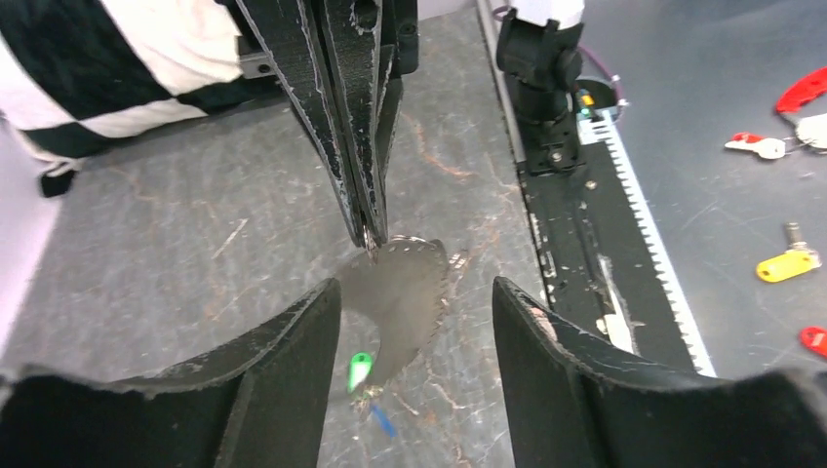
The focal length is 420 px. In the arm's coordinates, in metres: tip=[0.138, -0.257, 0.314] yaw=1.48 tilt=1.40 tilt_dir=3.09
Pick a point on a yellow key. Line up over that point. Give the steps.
Yellow key: at (788, 265)
Going straight down, the gripper lands at: (494, 404)
Error right in the picture ≈ 0.296 m
Error up in the picture ≈ 0.114 m
Picture right, in the arm's axes = (cos(yaw), sin(yaw)) = (cos(1.48), sin(1.48)) = (0.091, 0.996)
Picture up, in the arm's axes = (-sin(yaw), cos(yaw)) = (-0.996, 0.091)
Move = error right × picture right + error up × picture up = 0.296 × (0.091, 0.996) + 0.114 × (-0.996, 0.091) = (-0.087, 0.305) m
New position = tip + move = (0.138, -0.257) + (-0.087, 0.305) = (0.051, 0.048) m
Length of the move = √((-0.087)² + 0.305²) = 0.317 m
Lined up before the move (within 0.02 m)? 0.317 ≥ 0.02, so no
